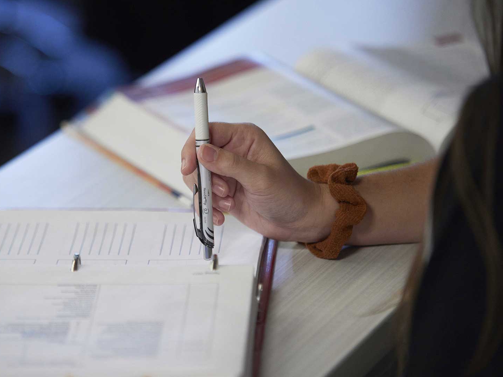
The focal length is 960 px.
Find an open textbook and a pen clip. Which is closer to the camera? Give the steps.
Open textbook: at (302, 108), depth: about 92.1 cm
Pen clip: at (193, 212), depth: about 75.2 cm
Compare the depths: 75.2 < 92.1
Closer to the camera: pen clip
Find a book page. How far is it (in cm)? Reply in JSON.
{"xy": [83, 238], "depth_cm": 77.8}
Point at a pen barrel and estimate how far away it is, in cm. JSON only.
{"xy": [206, 204], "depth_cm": 74.4}
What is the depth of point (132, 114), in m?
0.94
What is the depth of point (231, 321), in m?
0.65
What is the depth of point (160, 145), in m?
0.90
